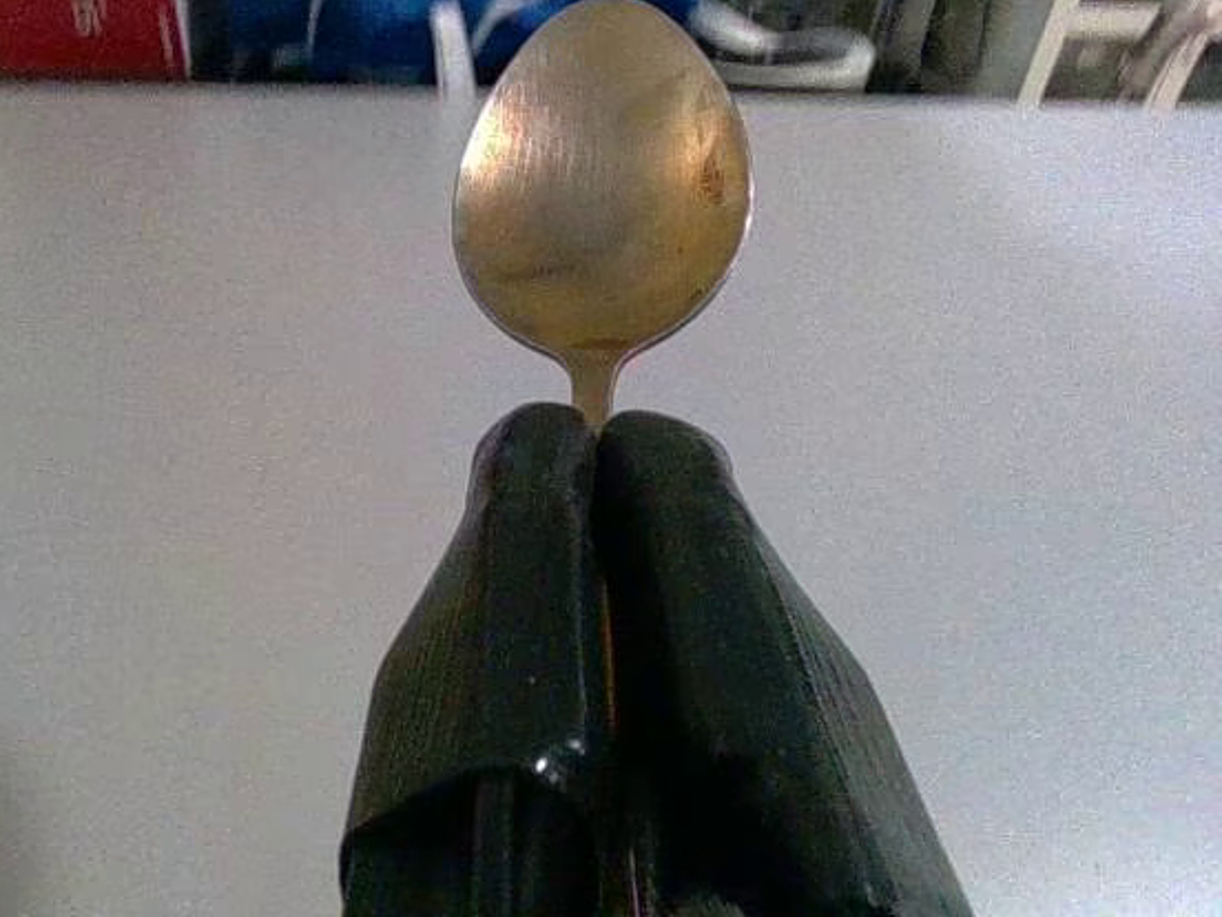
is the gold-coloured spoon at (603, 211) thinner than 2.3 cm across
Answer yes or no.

No.

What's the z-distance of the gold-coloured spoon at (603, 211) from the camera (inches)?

Depth: 5.2 in.

